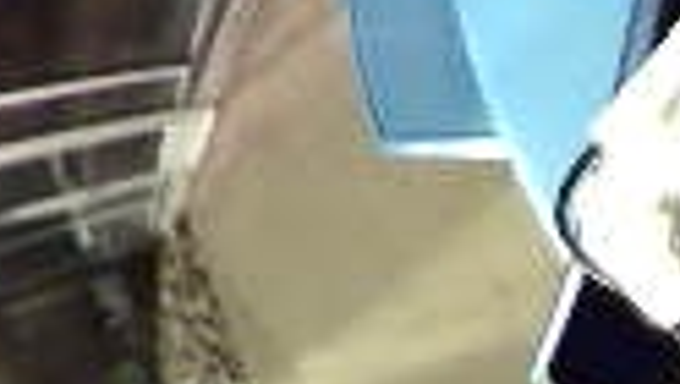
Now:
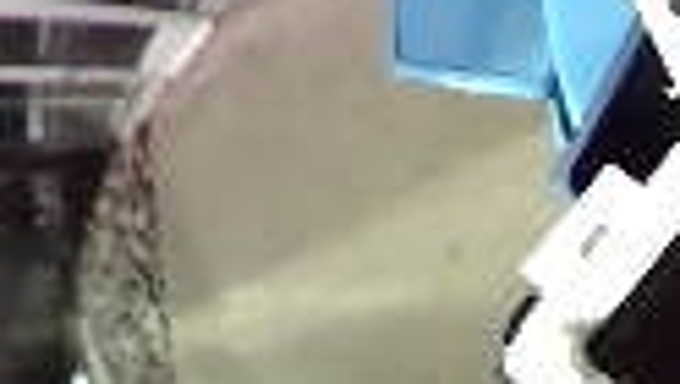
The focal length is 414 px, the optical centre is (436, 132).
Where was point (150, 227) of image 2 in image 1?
[214, 312]
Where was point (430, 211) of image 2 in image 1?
[469, 253]
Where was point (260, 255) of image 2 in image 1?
[321, 321]
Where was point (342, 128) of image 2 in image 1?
[362, 188]
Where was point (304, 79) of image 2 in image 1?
[313, 147]
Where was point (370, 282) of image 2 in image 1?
[430, 330]
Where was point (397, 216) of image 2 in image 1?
[439, 263]
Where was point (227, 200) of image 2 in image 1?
[277, 274]
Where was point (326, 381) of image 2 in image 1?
out of view
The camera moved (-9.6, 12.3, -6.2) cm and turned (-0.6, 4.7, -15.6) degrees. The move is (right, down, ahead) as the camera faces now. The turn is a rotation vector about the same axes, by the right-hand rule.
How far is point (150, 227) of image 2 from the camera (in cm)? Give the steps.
Same point in image 1: (214, 312)
Lens distortion: too large to triangulate
Estimated depth ≈ 337.7 cm
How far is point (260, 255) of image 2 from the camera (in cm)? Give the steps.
Same point in image 1: (321, 321)
Lens distortion: too large to triangulate
Estimated depth ≈ 221.9 cm
